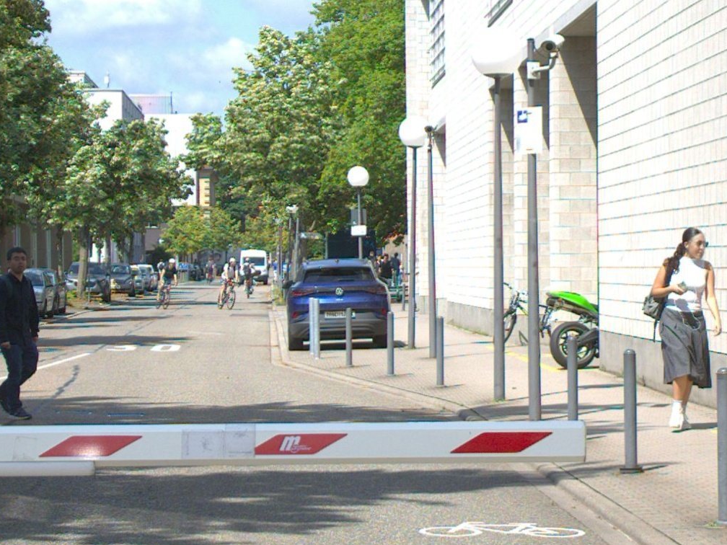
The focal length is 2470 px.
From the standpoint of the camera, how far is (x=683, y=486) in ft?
52.0

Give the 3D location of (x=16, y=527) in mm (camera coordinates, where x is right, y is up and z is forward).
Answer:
(-1910, -1396, 13575)

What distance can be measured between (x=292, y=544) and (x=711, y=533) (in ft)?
7.30

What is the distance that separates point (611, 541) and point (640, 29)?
17.4 meters

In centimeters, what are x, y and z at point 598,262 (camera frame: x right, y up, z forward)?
(349, 14, 3684)

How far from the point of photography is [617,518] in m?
14.5

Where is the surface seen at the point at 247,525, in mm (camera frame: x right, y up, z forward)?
(-645, -1403, 13789)

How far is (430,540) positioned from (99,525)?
74.5 inches

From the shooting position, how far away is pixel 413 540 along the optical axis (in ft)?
43.1

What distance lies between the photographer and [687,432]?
2071cm

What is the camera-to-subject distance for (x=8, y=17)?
44235mm

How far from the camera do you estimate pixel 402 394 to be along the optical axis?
1124 inches

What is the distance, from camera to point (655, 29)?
2902 centimetres

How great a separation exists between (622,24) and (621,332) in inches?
154

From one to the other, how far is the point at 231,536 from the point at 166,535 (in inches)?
14.1

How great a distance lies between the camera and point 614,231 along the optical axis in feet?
121

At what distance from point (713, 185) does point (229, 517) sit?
11.7 meters

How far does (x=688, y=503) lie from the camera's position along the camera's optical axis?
14.8 metres
